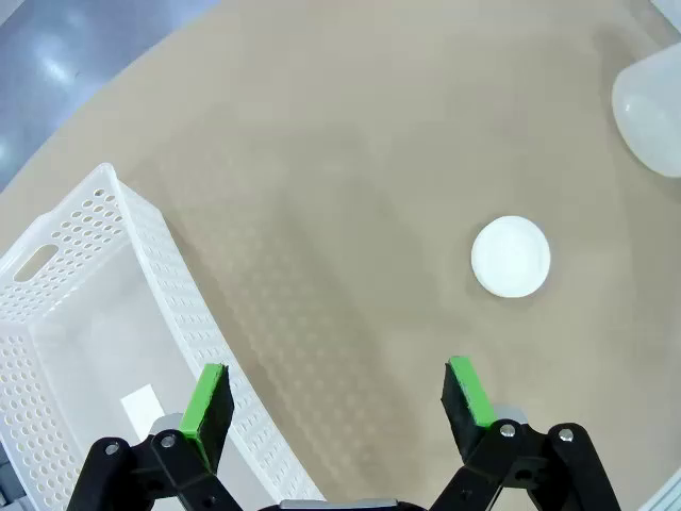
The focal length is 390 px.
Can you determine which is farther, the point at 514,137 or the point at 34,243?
the point at 514,137

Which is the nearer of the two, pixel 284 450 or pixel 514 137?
pixel 284 450

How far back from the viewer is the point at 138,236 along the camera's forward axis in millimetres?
197

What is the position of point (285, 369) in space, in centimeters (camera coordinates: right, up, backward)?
(-3.6, -7.2, -25.1)

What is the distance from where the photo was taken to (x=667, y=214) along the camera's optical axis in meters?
0.234

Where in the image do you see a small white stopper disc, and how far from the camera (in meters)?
(512, 256), 0.238 meters

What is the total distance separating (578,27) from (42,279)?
515 mm

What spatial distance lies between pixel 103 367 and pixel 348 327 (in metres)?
0.201

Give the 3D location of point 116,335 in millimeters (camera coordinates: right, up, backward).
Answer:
(-175, -58, -265)

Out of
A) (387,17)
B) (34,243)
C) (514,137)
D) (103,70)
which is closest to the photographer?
(34,243)

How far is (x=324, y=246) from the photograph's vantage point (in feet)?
0.848

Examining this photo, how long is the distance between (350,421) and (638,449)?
239 millimetres

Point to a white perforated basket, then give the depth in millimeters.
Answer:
(85, 319), 270 millimeters

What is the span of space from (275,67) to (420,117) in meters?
0.124

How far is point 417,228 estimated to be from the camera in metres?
0.254

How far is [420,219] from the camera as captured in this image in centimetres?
25.4

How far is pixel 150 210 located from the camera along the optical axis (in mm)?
251

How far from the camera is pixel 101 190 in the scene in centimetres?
21.3

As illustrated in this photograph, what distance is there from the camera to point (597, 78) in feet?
0.833
